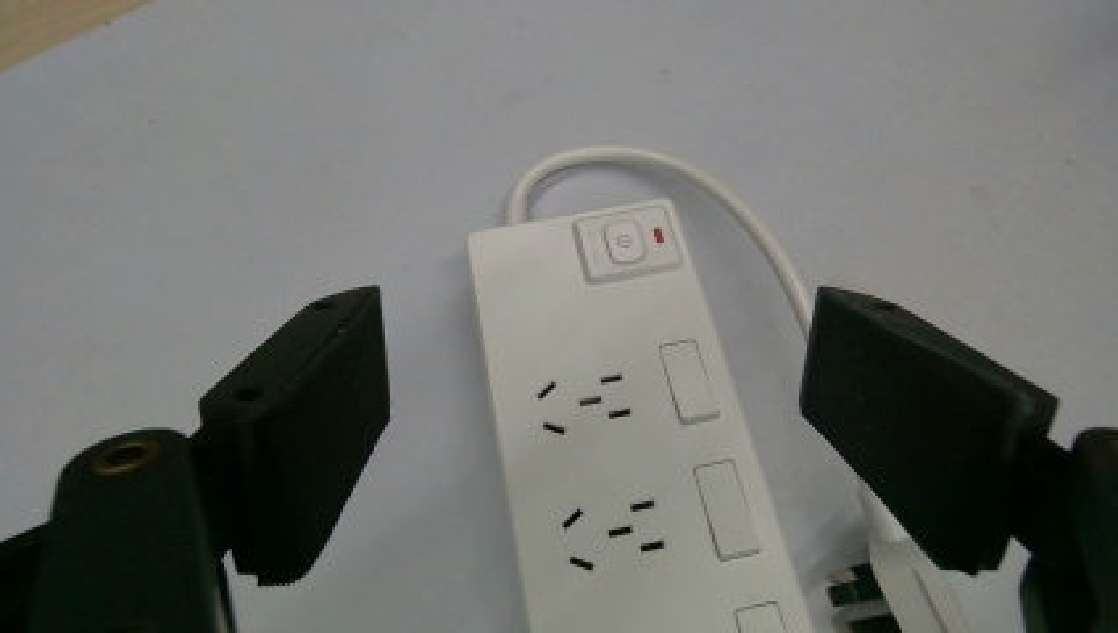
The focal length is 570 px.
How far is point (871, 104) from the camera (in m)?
0.28
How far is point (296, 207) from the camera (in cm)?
26.2
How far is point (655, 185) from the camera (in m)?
0.26
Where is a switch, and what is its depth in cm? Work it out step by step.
Position in the image: (697, 404)
Opposite edges: (676, 345), (701, 420)
Size in pixels = sqrt((701 - 676)^2 + (420 - 345)^2) = 79 px
True size ≈ 2.8 cm
Depth = focal length * true size / size in pixels = 570 * 2.8 / 79 = 20.2 cm
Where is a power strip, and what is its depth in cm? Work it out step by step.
Position in the image: (649, 542)
Opposite edges: (500, 454), (742, 414)
Size in pixels = sqrt((742 - 500)^2 + (454 - 414)^2) = 245 px
True size ≈ 8.5 cm
Depth = focal length * true size / size in pixels = 570 * 8.5 / 245 = 19.8 cm
